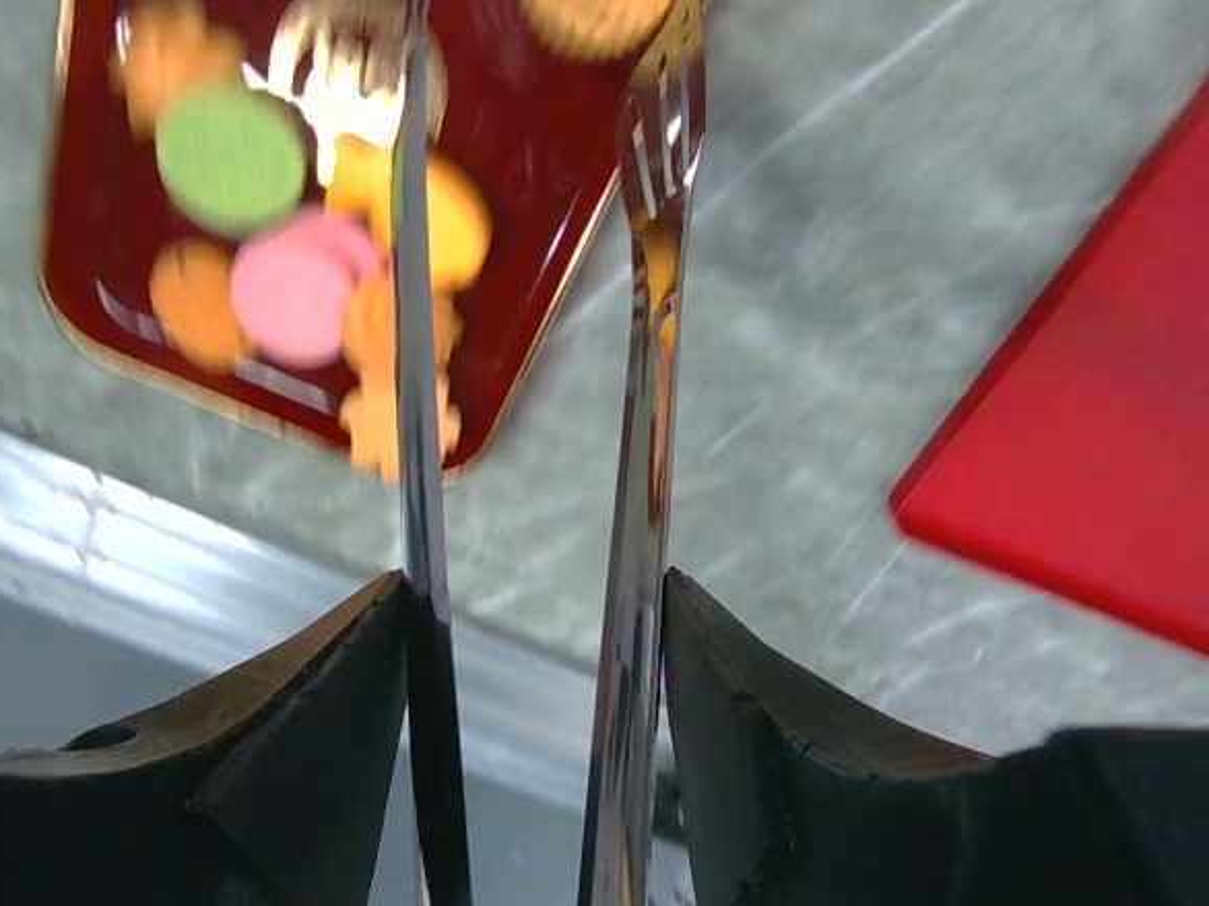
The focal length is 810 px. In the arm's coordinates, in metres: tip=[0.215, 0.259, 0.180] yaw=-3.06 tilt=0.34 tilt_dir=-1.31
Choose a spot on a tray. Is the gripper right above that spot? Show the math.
Tray: pixel (529, 122)
Spot straight below the gripper: (583, 303)
Error right in the picture ≈ -0.017 m
Error up in the picture ≈ 0.061 m
Picture right, in the arm's axes = (cos(yaw), sin(yaw)) = (cos(-3.06), sin(-3.06)) = (-0.997, -0.082)
Picture up, in the arm's axes = (-sin(yaw), cos(yaw)) = (0.082, -0.997)
Move = error right × picture right + error up × picture up = -0.017 × (-0.997, -0.082) + 0.061 × (0.082, -0.997) = (0.022, -0.059) m
Goal = tip + move = (0.215, 0.259) + (0.022, -0.059) = (0.237, 0.200) m
Distance to move = √(0.022² + (-0.059)²) = 0.063 m
Lined up (within 0.02 m)? 0.063 ≥ 0.02, so no
